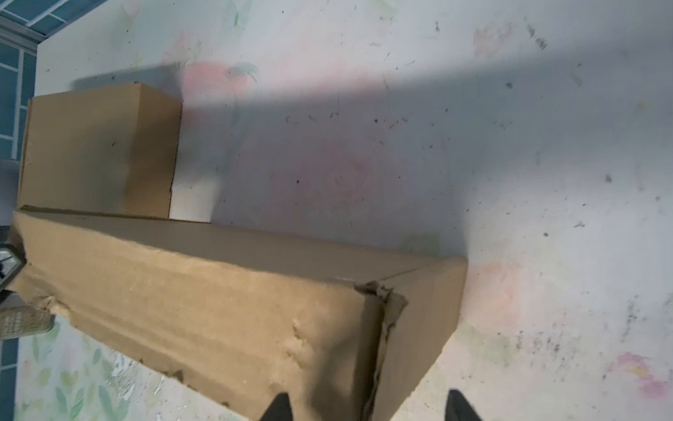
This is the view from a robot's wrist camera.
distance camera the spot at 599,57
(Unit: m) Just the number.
0.204

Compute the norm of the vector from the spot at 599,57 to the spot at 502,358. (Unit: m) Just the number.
0.204

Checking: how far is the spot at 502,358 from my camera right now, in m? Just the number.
0.213

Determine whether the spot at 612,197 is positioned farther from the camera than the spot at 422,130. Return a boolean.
false

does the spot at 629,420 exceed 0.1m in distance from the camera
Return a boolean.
true

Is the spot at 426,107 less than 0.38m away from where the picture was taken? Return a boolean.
true

